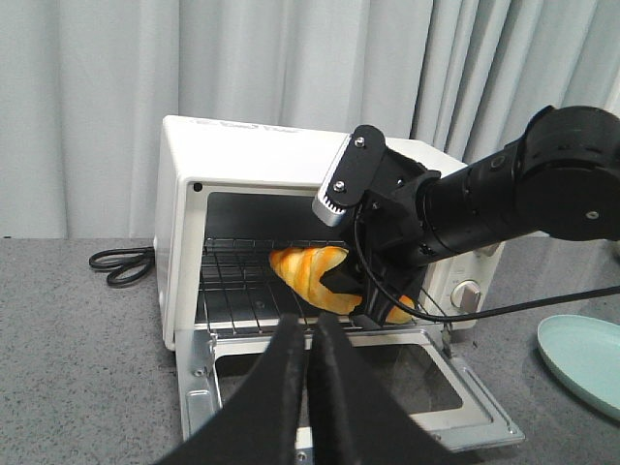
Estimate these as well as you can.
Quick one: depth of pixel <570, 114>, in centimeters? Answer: 27.5 centimeters
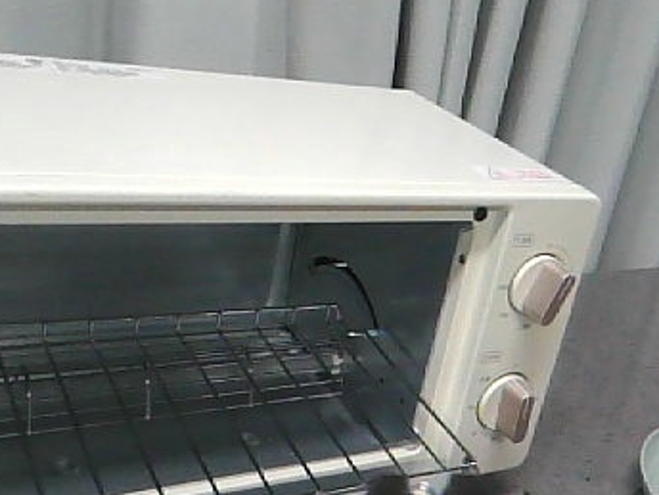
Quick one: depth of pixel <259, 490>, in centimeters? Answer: 48.1 centimeters
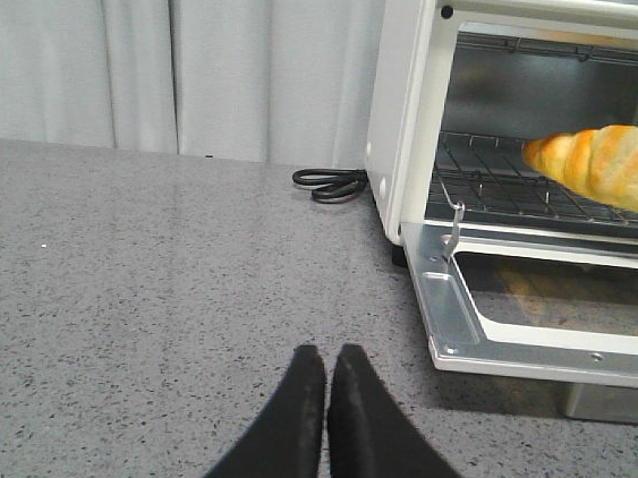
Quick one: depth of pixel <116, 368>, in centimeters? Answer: 29.8 centimeters
